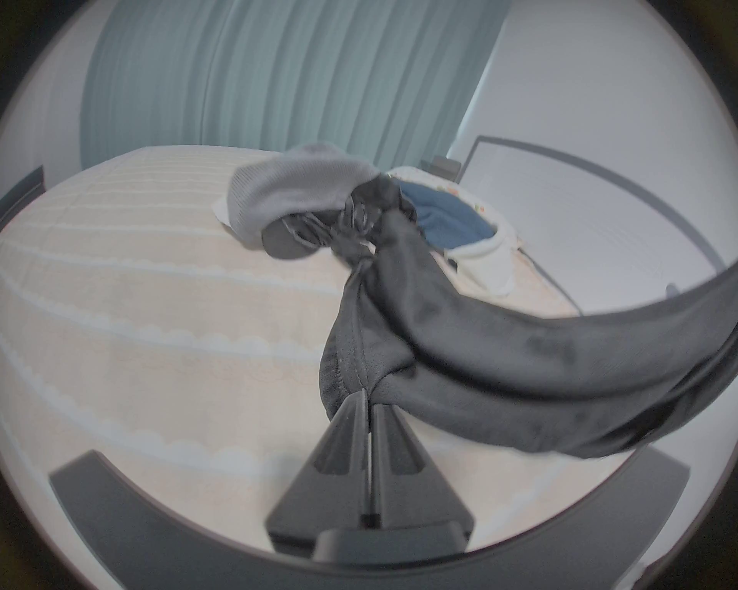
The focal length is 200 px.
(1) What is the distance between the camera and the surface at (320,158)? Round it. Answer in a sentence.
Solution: The distance between the lens and the surface at (320,158) is 0.20 meters.
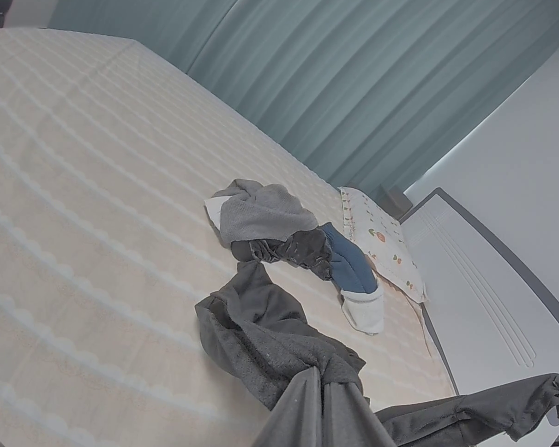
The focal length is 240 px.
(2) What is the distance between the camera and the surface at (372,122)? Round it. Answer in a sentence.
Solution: The distance between the lens and the surface at (372,122) is 1.45 meters.
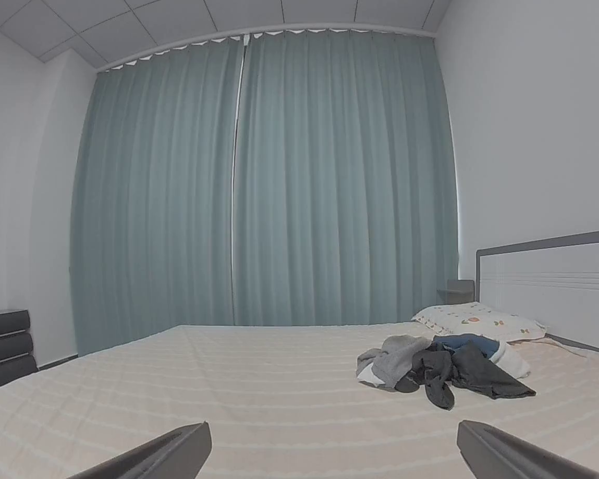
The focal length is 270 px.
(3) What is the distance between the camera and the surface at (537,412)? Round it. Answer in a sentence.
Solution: The distance between the lens and the surface at (537,412) is 0.36 meters.
